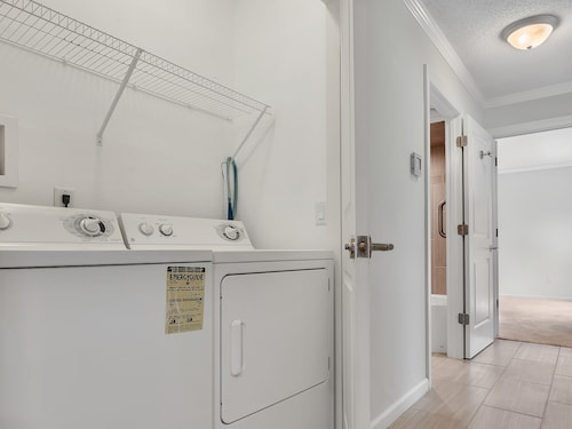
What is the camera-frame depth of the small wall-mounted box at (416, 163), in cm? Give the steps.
Edge pixels: (416, 152), (416, 177)
True span across the line of sight ~ 15.0 cm
Span in pixels = 177 - 152 = 25 px
Focal length ~ 370 px
Distance = focal length * true span / span in pixels = 370 * 15.0 / 25 = 222.0 cm
